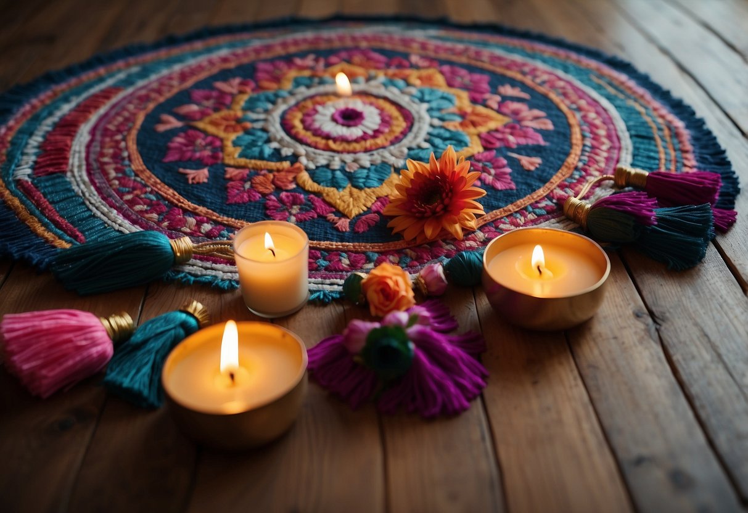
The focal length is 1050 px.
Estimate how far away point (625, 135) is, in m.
0.790
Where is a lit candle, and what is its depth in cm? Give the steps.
Position in the image: (236, 382)
Opposite edges: (168, 399), (305, 365)
Span in pixels = √((305 - 168)² + (399 - 365)²) = 141 px
Physical span ≈ 7.2 cm
Depth = focal length · physical span / span in pixels = 1050 · 7.2 / 141 = 53.6 cm
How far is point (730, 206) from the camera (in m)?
0.699
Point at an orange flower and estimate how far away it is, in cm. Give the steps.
Position in the image: (435, 199)
Opposite edges: (390, 227), (478, 171)
Span in pixels = √((478 - 390)² + (227 - 171)²) = 104 px
Physical span ≈ 6.6 cm
Depth = focal length · physical span / span in pixels = 1050 · 6.6 / 104 = 66.6 cm
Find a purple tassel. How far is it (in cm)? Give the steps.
Position in the image: (424, 373)
Opposite edges: (309, 361), (484, 367)
Span in pixels = √((484 - 309)² + (367 - 361)²) = 175 px
Physical span ≈ 9.4 cm
Depth = focal length · physical span / span in pixels = 1050 · 9.4 / 175 = 56.4 cm
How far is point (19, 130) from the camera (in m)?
0.800
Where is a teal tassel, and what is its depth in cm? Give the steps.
Position in the image: (119, 262)
Opposite edges: (55, 274), (190, 246)
Span in pixels = √((190 - 55)² + (274 - 246)²) = 138 px
Physical span ≈ 8.3 cm
Depth = focal length · physical span / span in pixels = 1050 · 8.3 / 138 = 63.2 cm
